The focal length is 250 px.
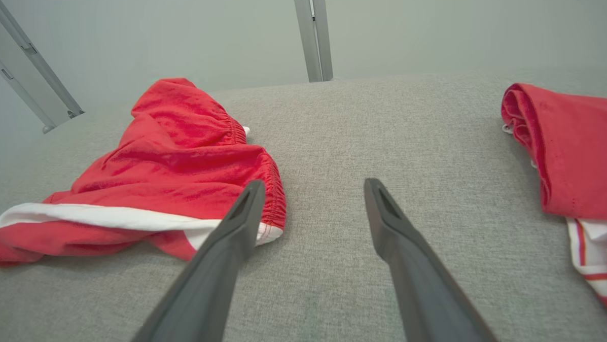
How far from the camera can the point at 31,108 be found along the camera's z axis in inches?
34.10

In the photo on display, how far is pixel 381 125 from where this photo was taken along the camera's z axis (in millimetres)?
264

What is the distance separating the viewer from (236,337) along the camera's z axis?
0.15 m

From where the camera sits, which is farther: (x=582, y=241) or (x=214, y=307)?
(x=582, y=241)

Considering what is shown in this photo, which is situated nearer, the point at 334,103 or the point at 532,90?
the point at 532,90

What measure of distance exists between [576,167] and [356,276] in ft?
0.52

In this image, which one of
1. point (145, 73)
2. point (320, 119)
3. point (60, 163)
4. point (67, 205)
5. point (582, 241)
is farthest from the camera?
point (145, 73)

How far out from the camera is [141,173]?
20.2 cm

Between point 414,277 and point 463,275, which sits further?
point 463,275

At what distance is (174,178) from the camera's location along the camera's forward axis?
0.20 meters

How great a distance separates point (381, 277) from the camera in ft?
0.50

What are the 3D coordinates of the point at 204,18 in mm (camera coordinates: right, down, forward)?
(-273, -422, 674)

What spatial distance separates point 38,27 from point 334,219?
1.21 meters

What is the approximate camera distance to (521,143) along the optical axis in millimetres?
190

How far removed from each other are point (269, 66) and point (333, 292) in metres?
0.70

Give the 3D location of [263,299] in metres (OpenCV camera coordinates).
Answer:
(-0.025, 0.081, 0.159)

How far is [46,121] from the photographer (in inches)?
36.16

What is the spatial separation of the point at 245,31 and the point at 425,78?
529 mm

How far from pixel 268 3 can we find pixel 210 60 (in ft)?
0.82

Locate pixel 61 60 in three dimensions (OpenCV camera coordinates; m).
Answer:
(-0.875, -0.399, 0.863)

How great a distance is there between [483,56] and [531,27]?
0.348 ft

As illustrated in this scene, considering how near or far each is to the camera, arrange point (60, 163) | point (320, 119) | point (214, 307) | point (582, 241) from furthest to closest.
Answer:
1. point (60, 163)
2. point (320, 119)
3. point (582, 241)
4. point (214, 307)

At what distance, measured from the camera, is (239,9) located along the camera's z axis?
2.113 ft
